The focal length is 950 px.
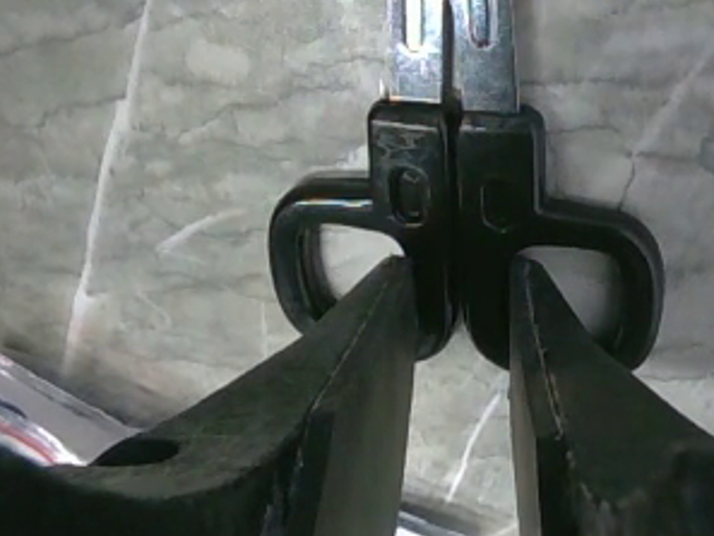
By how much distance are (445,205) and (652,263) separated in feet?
0.105

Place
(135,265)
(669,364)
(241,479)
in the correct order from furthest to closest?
(135,265) → (669,364) → (241,479)

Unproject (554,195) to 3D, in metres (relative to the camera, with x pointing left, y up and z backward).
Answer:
(-0.029, 0.011, -0.139)

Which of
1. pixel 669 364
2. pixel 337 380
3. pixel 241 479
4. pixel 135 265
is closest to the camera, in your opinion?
pixel 241 479

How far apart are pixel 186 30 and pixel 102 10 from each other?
14 millimetres

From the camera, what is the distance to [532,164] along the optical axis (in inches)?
5.23

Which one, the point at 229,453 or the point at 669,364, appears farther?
the point at 669,364

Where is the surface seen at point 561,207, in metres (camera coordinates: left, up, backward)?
(-0.030, 0.009, -0.138)

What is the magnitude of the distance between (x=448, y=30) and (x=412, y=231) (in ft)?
0.108

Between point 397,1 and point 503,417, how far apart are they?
0.077 m

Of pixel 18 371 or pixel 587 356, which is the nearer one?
pixel 587 356

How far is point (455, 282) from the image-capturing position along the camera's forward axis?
0.499ft

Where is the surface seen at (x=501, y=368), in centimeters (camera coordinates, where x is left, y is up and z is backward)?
(-2.5, -1.7, -16.2)

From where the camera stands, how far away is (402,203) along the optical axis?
144mm

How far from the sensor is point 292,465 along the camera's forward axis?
0.081m

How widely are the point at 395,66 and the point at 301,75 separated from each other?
0.016 m

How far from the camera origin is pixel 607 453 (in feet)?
0.248

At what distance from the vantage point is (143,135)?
15.7cm

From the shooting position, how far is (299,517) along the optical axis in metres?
0.083

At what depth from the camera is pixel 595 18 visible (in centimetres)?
12.1

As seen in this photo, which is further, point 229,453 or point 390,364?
point 390,364

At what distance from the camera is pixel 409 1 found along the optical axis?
12.7cm

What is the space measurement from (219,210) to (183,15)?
0.034 m
